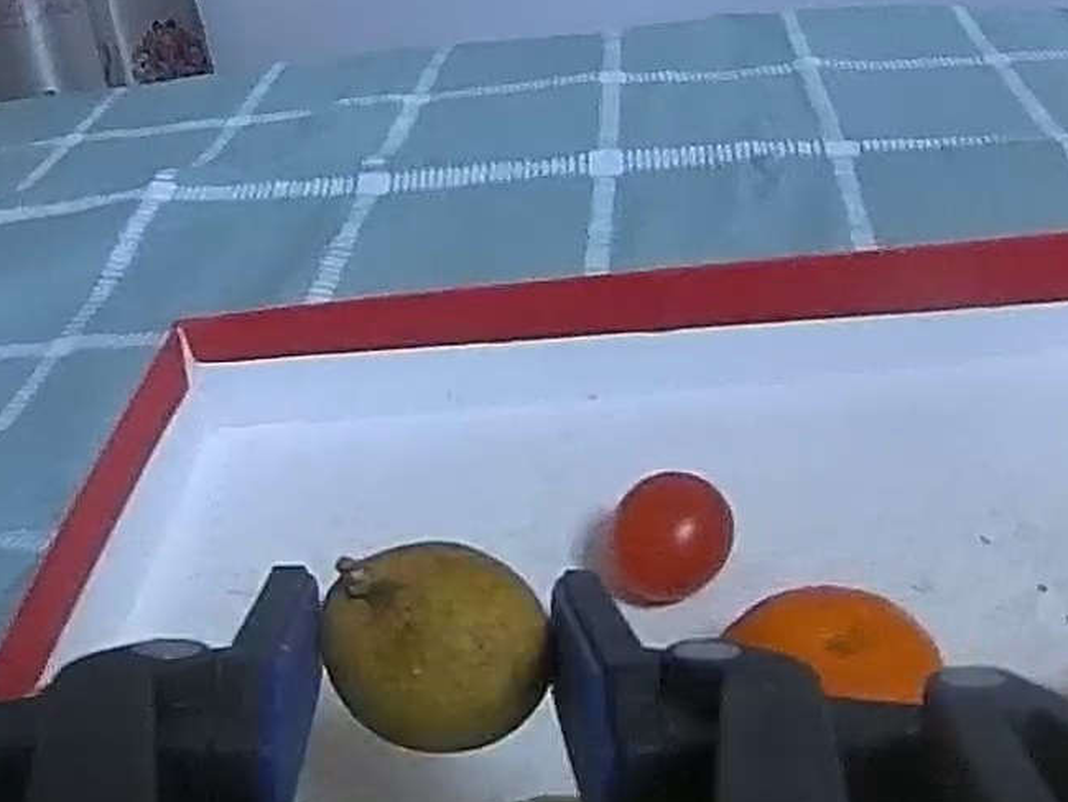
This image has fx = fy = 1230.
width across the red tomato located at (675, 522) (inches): 1.0
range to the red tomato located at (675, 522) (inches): 9.8
